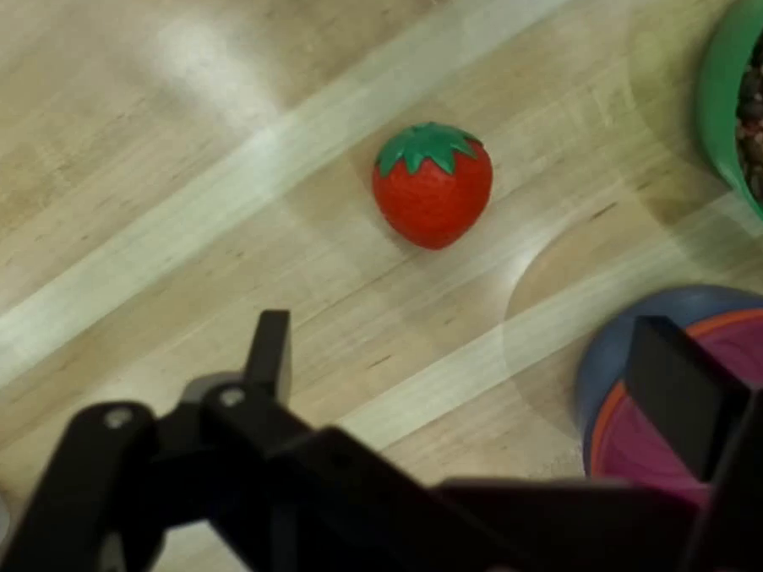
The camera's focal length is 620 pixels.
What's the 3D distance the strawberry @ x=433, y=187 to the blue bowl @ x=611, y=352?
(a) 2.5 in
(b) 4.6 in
(b) 4.6 in
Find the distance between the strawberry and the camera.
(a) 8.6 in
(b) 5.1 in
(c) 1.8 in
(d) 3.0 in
(a) 8.6 in
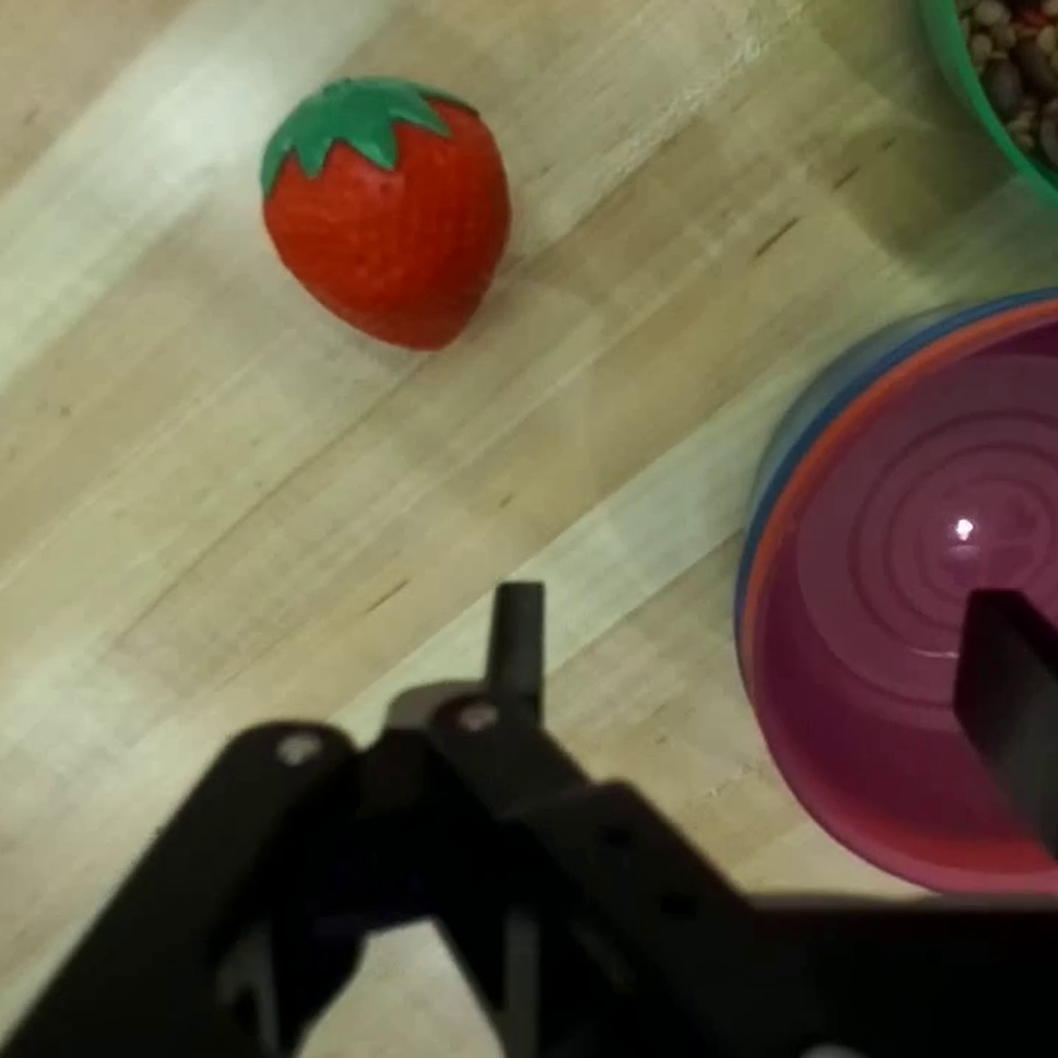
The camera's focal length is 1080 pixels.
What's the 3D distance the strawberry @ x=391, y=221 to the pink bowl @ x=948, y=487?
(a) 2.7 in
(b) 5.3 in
(b) 5.3 in
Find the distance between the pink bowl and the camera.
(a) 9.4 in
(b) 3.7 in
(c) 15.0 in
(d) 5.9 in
(a) 9.4 in
